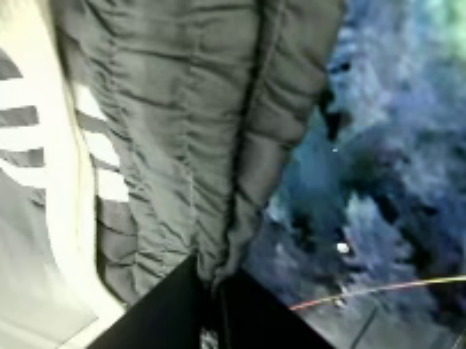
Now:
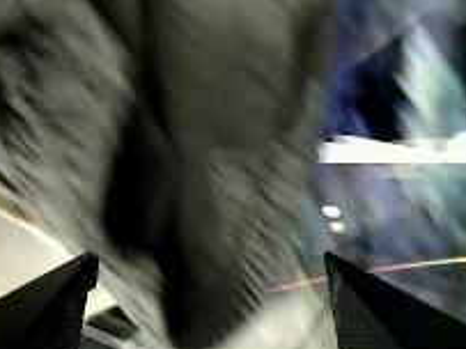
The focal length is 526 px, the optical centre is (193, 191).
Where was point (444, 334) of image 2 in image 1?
on the gripper
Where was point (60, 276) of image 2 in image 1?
on the gripper
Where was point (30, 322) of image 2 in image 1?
on the gripper
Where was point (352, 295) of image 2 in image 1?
on the gripper
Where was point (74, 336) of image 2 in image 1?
on the gripper
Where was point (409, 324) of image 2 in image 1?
on the gripper
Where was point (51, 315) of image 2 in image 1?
on the gripper
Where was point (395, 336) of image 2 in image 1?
on the gripper
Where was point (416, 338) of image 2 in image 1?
on the gripper
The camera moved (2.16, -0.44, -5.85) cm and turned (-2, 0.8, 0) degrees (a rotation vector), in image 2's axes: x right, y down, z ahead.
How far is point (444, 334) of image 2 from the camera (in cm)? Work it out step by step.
In image 1: it moves with the camera, so can't triangulate
Depth by eye ≈ 11.1 cm
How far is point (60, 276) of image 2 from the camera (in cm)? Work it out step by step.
In image 1: it moves with the camera, so can't triangulate
Depth by eye ≈ 14.3 cm
